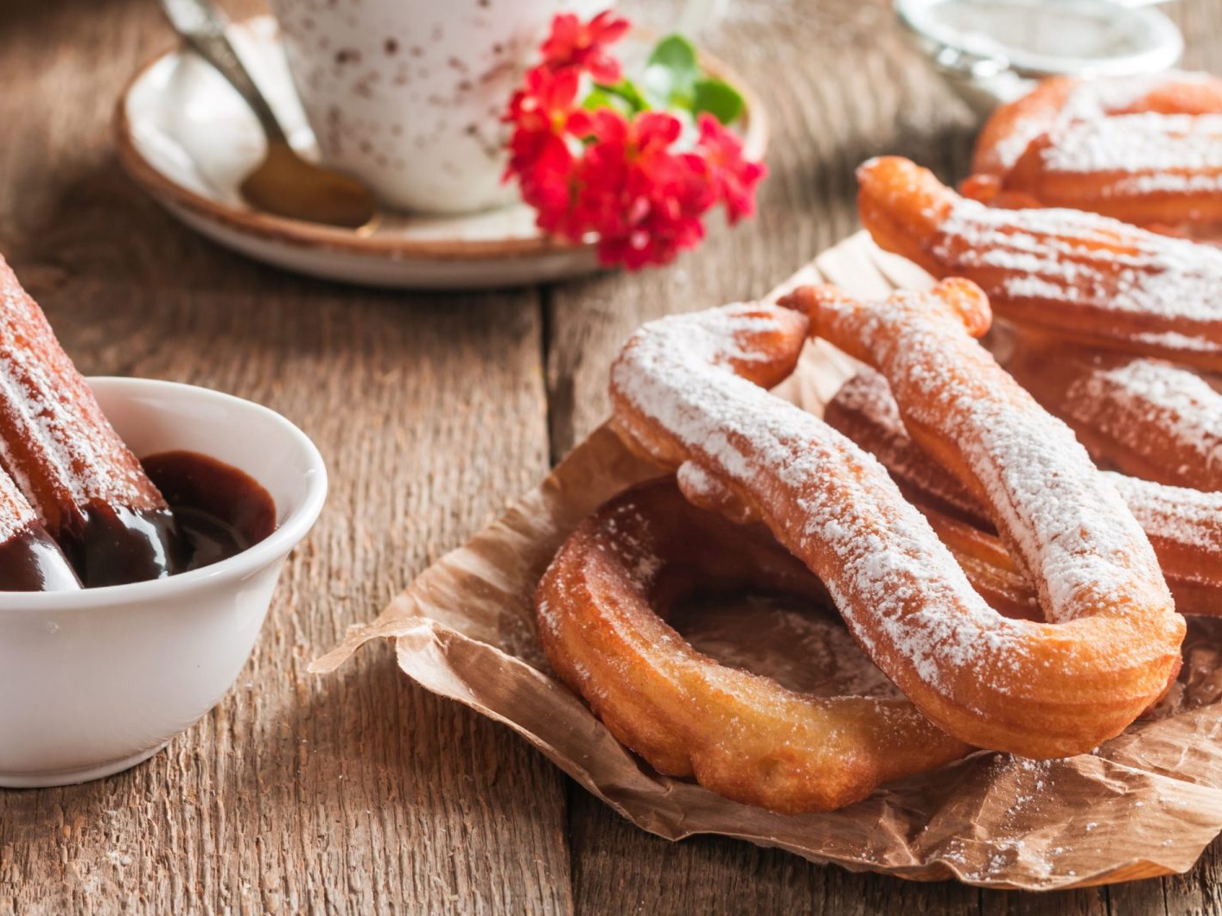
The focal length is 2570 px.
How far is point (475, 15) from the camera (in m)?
0.528
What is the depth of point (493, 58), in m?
0.536
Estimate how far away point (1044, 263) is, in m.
0.466
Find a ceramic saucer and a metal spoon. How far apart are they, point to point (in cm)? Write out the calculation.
Ceramic saucer: pixel (229, 142), depth ~ 58.3 cm
Metal spoon: pixel (280, 160), depth ~ 56.7 cm
Difference across the image ~ 1.4 cm
Depth difference = 58.3 - 56.7 = 1.6 cm
Distance = sqrt(difference across the image**2 + depth difference**2) = sqrt(1.4**2 + 1.6**2) = 2.1 cm
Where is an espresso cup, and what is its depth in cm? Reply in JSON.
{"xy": [449, 11], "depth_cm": 52.7}
